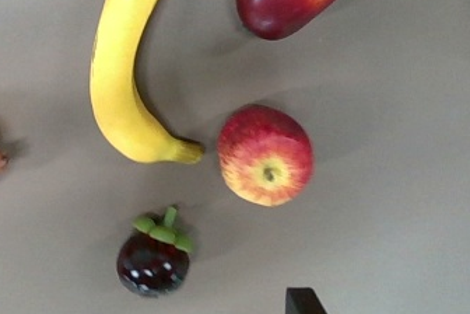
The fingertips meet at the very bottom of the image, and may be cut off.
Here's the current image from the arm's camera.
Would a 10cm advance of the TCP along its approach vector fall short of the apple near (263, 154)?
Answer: Yes
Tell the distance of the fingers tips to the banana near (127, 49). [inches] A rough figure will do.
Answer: About 10in
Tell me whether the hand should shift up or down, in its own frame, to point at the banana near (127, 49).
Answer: Up
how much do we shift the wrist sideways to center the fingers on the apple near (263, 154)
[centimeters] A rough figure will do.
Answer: Right 8cm
